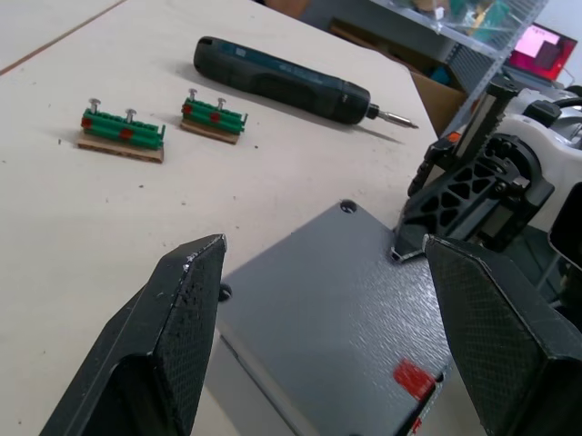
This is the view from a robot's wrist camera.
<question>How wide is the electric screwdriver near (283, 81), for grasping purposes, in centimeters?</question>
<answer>3.6 centimeters</answer>
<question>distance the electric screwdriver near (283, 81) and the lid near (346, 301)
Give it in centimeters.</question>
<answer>About 25.6 centimeters, straight-line.</answer>
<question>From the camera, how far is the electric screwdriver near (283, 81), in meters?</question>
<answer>Maybe 0.328 meters.</answer>
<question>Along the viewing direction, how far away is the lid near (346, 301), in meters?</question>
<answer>Roughly 0.125 meters from the viewpoint.</answer>
